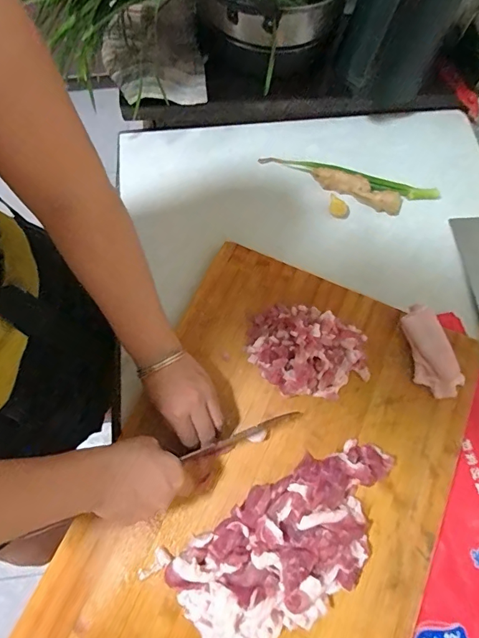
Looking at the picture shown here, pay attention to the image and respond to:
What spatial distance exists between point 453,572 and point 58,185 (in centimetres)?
57.3

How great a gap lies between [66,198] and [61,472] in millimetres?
227

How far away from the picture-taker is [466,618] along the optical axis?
1.636 ft

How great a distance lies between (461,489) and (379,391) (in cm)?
14.6

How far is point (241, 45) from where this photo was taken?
1.974 feet

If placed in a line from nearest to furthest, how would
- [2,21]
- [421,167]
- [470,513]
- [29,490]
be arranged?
1. [2,21]
2. [29,490]
3. [470,513]
4. [421,167]

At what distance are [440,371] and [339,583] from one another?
0.254 metres

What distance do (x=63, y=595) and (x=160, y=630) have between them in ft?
0.363

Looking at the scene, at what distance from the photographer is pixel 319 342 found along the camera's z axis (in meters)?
0.526

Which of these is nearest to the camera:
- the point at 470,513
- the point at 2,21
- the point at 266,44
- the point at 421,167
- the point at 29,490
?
the point at 2,21

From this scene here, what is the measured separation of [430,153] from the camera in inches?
26.75

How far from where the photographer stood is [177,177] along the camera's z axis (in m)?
0.695

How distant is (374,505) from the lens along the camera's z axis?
1.668ft

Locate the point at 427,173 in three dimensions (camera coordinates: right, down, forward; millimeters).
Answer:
(300, -237, 662)

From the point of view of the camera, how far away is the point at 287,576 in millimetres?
456

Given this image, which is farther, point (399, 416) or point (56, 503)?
point (399, 416)

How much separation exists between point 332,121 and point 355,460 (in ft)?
1.746

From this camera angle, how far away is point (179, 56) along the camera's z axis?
0.657 metres

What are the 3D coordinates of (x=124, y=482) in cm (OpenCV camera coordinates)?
(-10.2, 14.1, 39.6)

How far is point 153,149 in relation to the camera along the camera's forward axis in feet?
2.296

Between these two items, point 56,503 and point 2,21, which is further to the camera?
point 56,503

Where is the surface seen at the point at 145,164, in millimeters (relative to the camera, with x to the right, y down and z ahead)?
(-158, -265, 695)
